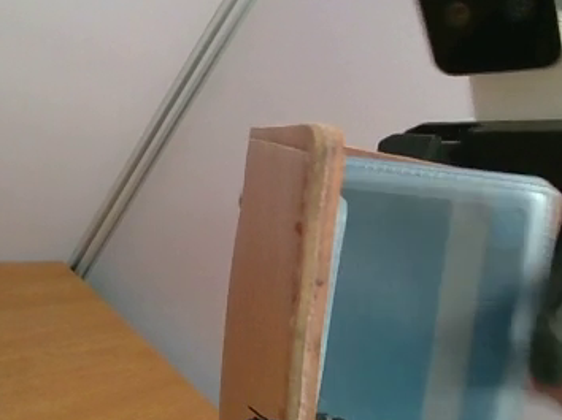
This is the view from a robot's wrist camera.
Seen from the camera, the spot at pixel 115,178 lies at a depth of 96 centimeters.
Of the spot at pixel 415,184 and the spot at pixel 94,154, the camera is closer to the spot at pixel 415,184.
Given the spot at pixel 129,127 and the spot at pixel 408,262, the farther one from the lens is the spot at pixel 129,127.
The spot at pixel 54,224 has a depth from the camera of 91 centimeters.
